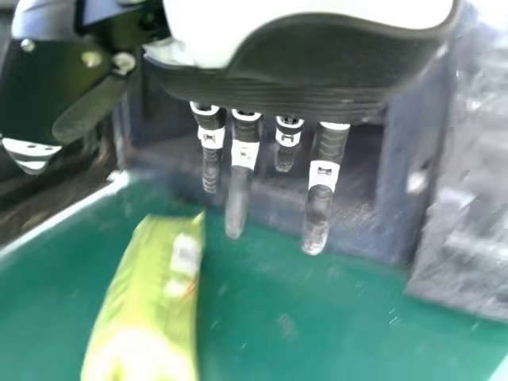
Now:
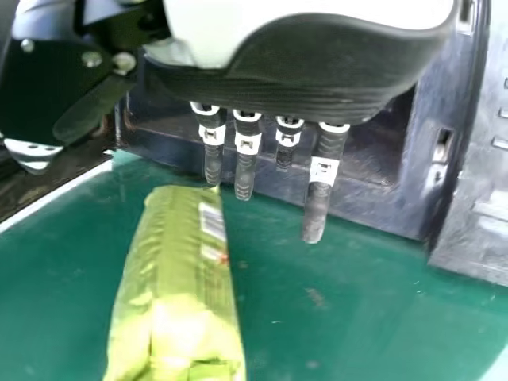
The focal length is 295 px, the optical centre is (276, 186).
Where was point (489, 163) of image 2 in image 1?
[460, 197]
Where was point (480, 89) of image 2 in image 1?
[454, 121]
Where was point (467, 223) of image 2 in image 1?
[441, 256]
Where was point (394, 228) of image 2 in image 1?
[374, 255]
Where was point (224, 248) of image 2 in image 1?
[195, 280]
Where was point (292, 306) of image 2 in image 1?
[262, 332]
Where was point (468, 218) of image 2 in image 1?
[442, 251]
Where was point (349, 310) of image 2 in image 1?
[317, 338]
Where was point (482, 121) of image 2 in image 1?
[455, 155]
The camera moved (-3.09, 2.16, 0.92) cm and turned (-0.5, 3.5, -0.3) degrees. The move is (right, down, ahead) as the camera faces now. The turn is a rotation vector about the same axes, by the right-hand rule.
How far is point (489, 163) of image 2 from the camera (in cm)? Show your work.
Match in image 1: (460, 197)
Lens distortion: too large to triangulate
Depth by eye ~ 16.7 cm
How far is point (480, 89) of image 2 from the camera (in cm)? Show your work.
Match in image 1: (454, 121)
Lens distortion: too large to triangulate
Depth by eye ~ 15.6 cm
